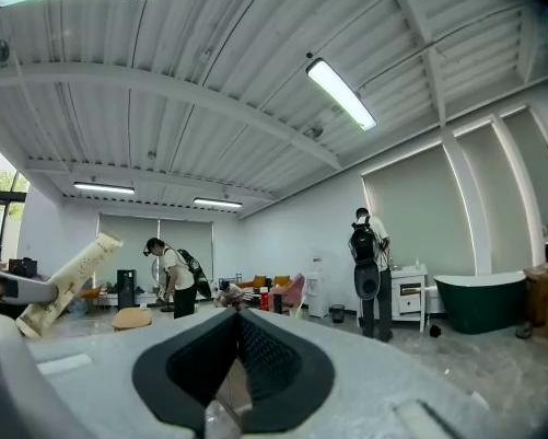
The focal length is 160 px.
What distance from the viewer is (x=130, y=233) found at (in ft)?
11.16

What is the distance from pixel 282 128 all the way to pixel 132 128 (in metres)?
1.96

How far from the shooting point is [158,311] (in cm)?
300.1

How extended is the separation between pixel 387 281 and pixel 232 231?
453.4cm

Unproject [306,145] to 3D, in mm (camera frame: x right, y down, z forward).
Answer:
(507, -1097, 2395)

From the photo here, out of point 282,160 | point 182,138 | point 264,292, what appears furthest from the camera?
point 282,160

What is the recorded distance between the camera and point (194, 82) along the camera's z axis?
4.202 feet

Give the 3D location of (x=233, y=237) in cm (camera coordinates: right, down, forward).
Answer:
(-133.5, 58.2, 537.3)

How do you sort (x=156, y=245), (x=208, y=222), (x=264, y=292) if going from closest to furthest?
(x=264, y=292), (x=156, y=245), (x=208, y=222)

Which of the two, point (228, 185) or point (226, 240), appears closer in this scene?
point (228, 185)

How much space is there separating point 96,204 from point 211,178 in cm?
331.3

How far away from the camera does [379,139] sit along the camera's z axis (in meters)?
2.60

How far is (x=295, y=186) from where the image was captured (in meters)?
3.92

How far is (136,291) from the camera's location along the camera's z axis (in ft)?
9.14

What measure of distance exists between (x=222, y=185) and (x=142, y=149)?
1.75 metres

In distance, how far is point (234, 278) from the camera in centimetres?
502.4

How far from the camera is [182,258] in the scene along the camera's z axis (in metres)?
1.85

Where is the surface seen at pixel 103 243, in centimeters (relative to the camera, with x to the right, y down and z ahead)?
(-26.7, 3.6, 17.7)

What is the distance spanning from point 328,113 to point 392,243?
7.495 feet

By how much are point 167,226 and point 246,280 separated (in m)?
3.05

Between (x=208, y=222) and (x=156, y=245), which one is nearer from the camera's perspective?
(x=156, y=245)

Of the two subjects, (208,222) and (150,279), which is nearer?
(150,279)

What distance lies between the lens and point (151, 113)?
142.8cm
